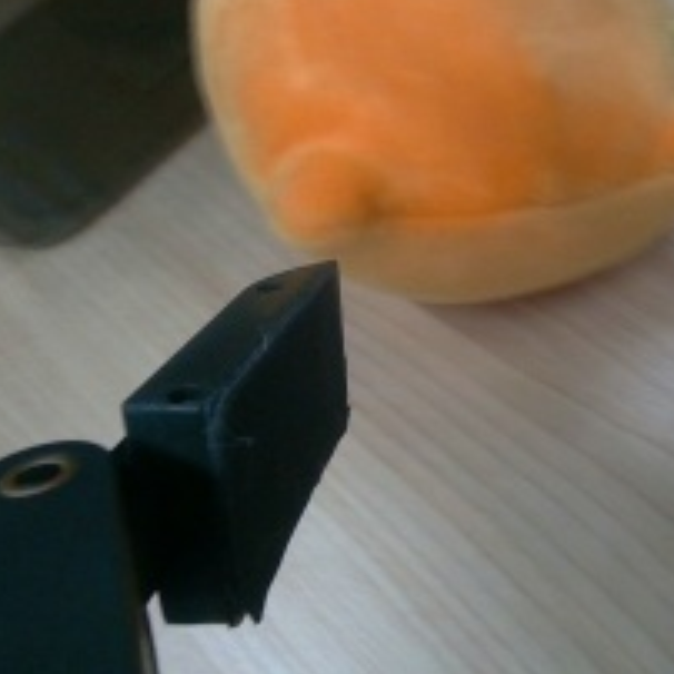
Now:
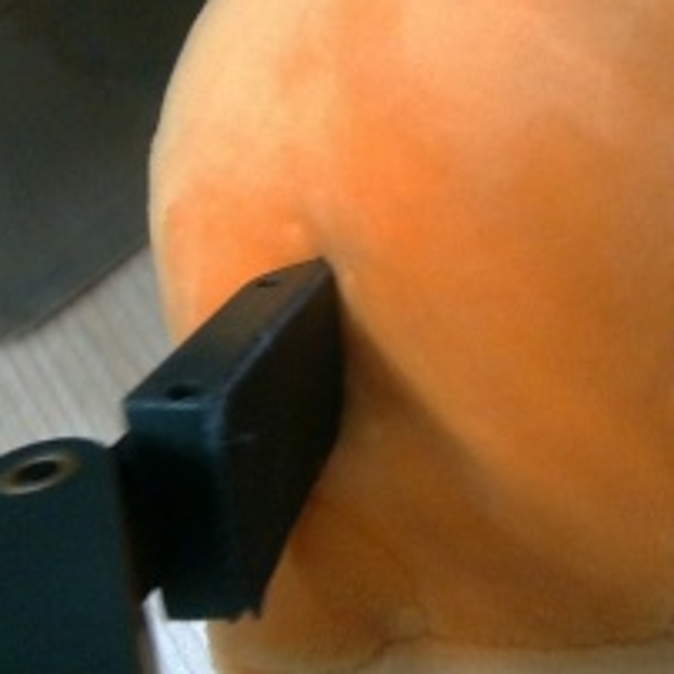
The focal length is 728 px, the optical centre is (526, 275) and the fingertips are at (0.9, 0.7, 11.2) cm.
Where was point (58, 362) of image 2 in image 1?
[105, 254]
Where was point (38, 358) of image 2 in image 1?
[88, 254]
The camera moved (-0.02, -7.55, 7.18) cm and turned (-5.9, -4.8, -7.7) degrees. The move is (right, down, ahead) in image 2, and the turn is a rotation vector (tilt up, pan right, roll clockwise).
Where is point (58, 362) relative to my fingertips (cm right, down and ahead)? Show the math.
In image 1: (105, 254)
Lens distortion: small
Without the rotation = (105, 254) rotated by (5.9, 4.8, 7.7) degrees = (189, 130)
Disparity in y = 130 - 362 = -232 px
Pixels from centre = 130 - 275 = -145 px
Depth = (focal length * move down - pixels from centre * move ahead) / disparity = (728 * (-7.55) - (-145) * 7.18) / (-232) = (-5496.4 - (-1041.1)) / (-232) = -4455.3 / (-232) = 19.2 cm
Right of the camera ~ -12.5 cm
Down from the camera ~ 2.3 cm
From the fingertips = (right, down, depth) - fingertips = (-12.5, 2.3, 19.2) - (0.9, 0.7, 11.2) = (-13.4, 1.6, 8.0) cm
If I closed now, would that point be between the fingertips? no
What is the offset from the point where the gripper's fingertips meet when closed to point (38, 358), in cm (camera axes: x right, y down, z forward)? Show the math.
In image 1: (88, 254)
Lens distortion: small
Without the rotation = (88, 254) rotated by (5.9, 4.8, 7.7) degrees = (174, 128)
Disparity in y = 128 - 358 = -230 px
Pixels from centre = 128 - 275 = -147 px
Depth = (focal length * move down - pixels from centre * move ahead) / disparity = (728 * (-7.55) - (-147) * 7.18) / (-230) = (-5496.4 - (-1055.46)) / (-230) = -4440.94 / (-230) = 19.3 cm
Right of the camera ~ -13.1 cm
Down from the camera ~ 2.2 cm
From the fingertips = (right, down, depth) - fingertips = (-13.1, 2.2, 19.3) - (0.9, 0.7, 11.2) = (-14.0, 1.5, 8.1) cm
If I closed now, would that point be between the fingertips? no
